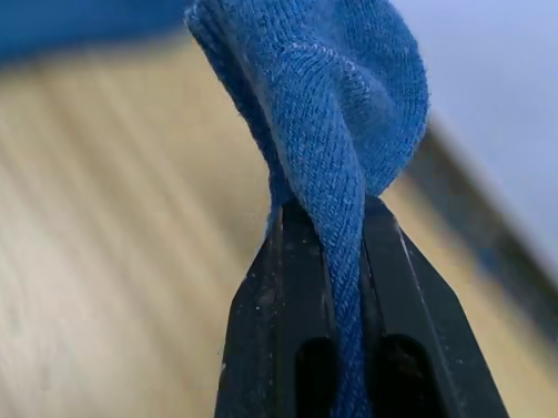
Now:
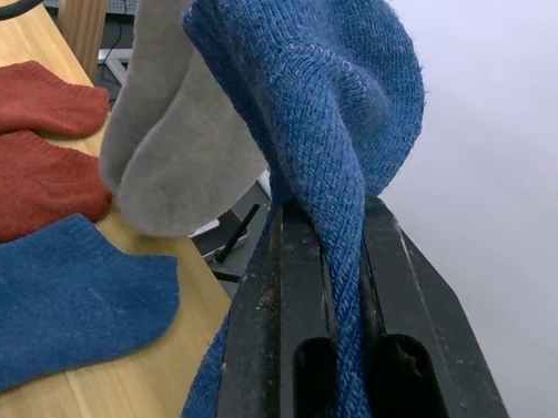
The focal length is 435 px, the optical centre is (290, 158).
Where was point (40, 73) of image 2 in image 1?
out of view
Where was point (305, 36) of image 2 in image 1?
moved
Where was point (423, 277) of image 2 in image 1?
on the gripper
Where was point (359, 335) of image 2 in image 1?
on the gripper
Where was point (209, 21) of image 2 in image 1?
on the gripper
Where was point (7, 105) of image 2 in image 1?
out of view
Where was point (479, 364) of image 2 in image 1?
on the gripper
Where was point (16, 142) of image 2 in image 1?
out of view
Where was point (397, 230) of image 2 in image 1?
on the gripper
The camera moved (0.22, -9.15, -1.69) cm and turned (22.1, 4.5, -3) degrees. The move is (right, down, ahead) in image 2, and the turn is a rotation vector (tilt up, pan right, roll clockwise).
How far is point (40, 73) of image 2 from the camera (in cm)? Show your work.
Match in image 1: out of view, so can't triangulate
Estimated depth ~ 36.7 cm
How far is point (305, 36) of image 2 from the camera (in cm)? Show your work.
Match in image 1: it moved, so can't triangulate
Estimated depth ~ 9.5 cm
